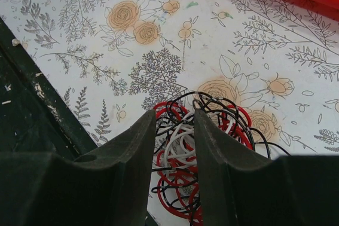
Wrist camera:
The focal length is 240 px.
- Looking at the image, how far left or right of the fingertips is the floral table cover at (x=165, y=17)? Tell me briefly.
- Around 1.1 cm left.
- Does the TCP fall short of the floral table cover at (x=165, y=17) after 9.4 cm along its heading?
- Yes.
